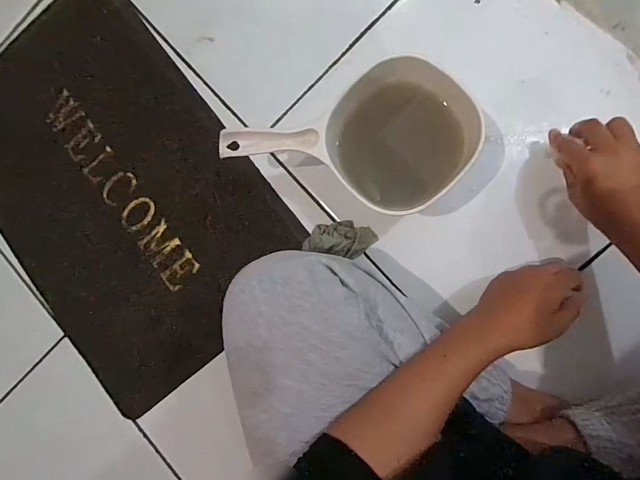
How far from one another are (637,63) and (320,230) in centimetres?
41.9

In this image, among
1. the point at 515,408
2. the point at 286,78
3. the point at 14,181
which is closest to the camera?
the point at 515,408

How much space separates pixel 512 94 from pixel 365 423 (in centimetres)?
41.3

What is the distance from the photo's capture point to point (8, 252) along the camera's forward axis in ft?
1.932

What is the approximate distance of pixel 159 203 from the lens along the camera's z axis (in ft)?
1.736

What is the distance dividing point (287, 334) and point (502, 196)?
0.311 metres

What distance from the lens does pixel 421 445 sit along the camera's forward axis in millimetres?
294

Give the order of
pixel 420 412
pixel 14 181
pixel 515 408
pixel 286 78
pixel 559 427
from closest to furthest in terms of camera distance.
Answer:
pixel 420 412
pixel 559 427
pixel 515 408
pixel 286 78
pixel 14 181

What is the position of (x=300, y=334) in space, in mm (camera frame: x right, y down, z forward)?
(-17, 84, 327)

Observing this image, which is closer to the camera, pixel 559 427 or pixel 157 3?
pixel 559 427

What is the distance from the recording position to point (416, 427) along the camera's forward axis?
296 millimetres

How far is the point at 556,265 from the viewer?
37.5cm

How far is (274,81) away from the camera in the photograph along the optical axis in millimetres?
516

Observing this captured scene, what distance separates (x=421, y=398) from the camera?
0.306m

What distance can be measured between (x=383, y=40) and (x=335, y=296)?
34.3 centimetres

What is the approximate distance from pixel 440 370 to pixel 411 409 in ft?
0.137

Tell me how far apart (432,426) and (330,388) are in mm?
91

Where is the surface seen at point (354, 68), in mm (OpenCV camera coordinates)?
(45, -223, 473)

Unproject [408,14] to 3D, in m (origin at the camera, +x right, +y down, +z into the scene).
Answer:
(0.115, -0.291, 0.467)

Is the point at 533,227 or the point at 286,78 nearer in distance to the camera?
the point at 533,227

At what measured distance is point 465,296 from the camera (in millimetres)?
443

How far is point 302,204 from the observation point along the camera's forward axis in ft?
1.622

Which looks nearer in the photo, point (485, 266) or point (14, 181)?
point (485, 266)
